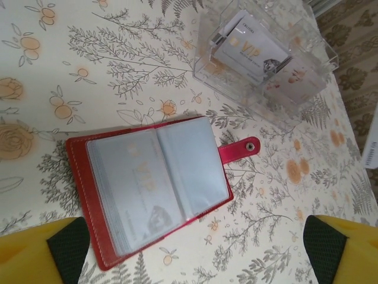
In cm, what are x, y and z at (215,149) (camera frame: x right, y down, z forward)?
(2.9, 0.8, 25.6)

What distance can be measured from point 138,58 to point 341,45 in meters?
0.688

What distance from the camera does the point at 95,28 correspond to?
0.226 metres

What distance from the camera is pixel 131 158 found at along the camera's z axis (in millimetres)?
201

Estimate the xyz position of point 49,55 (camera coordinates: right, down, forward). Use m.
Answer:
(-0.117, -0.073, 0.194)

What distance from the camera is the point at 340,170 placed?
1.589ft

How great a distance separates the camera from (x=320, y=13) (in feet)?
2.292

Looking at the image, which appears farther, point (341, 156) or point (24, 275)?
point (341, 156)

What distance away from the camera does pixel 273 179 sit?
1.097 feet

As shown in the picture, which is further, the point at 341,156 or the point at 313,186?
the point at 341,156

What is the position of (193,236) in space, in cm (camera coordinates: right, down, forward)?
(0.5, 9.5, 23.0)

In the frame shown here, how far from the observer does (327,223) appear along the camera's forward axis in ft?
0.259

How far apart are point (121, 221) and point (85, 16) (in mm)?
195

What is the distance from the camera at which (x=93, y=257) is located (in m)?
0.174

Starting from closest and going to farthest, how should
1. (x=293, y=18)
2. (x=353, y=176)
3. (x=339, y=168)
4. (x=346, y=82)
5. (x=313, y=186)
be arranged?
(x=313, y=186)
(x=339, y=168)
(x=353, y=176)
(x=293, y=18)
(x=346, y=82)

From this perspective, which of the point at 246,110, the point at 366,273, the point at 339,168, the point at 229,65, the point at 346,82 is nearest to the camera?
the point at 366,273

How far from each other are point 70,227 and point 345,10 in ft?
2.857

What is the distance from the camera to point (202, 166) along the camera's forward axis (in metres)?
0.244

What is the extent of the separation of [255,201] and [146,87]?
196 mm

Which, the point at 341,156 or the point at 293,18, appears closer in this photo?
the point at 341,156

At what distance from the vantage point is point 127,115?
0.222m

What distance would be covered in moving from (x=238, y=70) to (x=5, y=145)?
0.263 meters

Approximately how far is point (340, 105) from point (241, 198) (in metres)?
0.481
